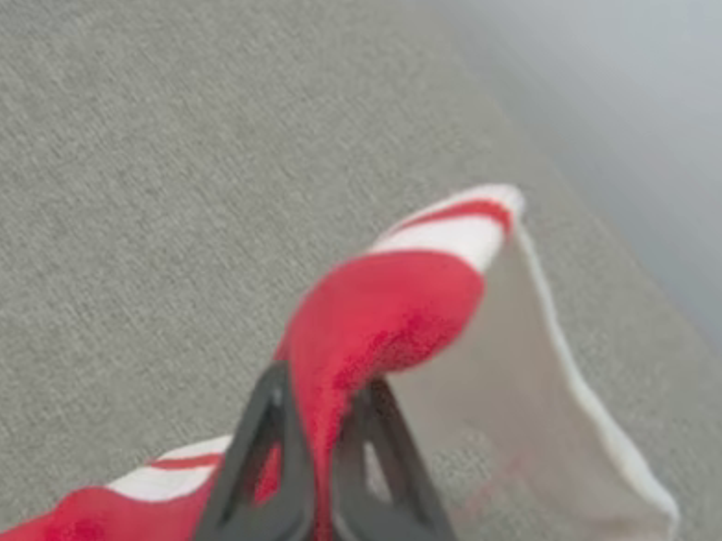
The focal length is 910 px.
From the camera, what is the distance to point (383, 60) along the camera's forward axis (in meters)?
0.416

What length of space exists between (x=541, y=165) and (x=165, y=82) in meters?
0.173

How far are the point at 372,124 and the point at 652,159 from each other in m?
0.237

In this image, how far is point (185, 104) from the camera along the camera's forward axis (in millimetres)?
363

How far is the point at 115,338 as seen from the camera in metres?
0.306

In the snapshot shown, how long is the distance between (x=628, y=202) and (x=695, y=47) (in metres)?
0.110

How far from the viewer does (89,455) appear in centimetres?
28.5

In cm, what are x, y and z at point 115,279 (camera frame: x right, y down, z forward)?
(-8.7, 0.3, 31.7)

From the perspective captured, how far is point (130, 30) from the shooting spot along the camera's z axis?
1.223ft

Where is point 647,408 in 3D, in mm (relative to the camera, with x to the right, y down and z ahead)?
(115, 56, 366)

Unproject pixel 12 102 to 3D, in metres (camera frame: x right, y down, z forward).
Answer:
(-0.131, -0.063, 0.338)

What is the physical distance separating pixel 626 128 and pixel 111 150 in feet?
1.113

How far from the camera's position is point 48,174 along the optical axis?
328mm

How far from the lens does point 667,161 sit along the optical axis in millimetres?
550

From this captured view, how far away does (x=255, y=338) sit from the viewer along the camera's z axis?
0.322 m

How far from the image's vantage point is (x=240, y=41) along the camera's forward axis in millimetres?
390
